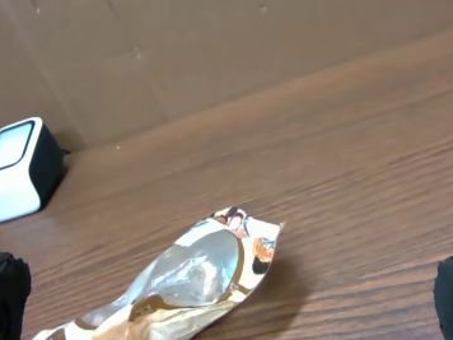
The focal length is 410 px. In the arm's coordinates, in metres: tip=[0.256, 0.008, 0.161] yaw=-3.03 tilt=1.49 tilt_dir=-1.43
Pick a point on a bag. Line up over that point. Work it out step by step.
Bag: pixel (192, 271)
Going straight down, the gripper lands: below the picture
Gap right in the picture ≈ -0.080 m
Gap up in the picture ≈ 0.126 m
Picture right, in the arm's axes = (cos(yaw), sin(yaw)) = (cos(-3.03), sin(-3.03)) = (-0.994, -0.111)
Picture up, in the arm's axes = (-sin(yaw), cos(yaw)) = (0.111, -0.994)
Move = gap right × picture right + gap up × picture up = -0.080 × (-0.994, -0.111) + 0.126 × (0.111, -0.994) = (0.094, -0.116) m
New position = tip + move = (0.256, 0.008) + (0.094, -0.116) = (0.350, -0.108) m
Length of the move = √(0.094² + (-0.116)²) = 0.149 m
Already lined up (within 0.02 m)? 0.149 ≥ 0.02, so no
